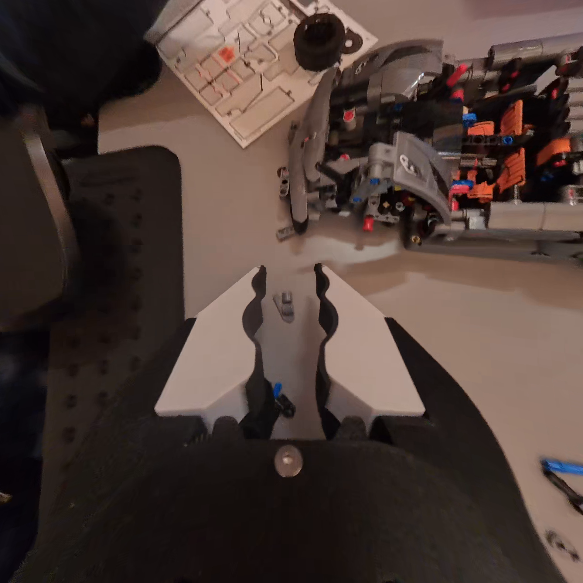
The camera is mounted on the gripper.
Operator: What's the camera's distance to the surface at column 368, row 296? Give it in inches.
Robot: about 7.1 in
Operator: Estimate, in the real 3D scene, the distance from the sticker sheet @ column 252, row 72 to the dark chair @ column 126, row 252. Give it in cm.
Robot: about 19.5 cm
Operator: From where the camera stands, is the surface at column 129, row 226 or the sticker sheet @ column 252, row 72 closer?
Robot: the surface at column 129, row 226
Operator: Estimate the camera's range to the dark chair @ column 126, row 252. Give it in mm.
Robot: about 185 mm
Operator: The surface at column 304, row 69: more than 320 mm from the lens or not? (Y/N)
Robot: N
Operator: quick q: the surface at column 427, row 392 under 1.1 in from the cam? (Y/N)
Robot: N
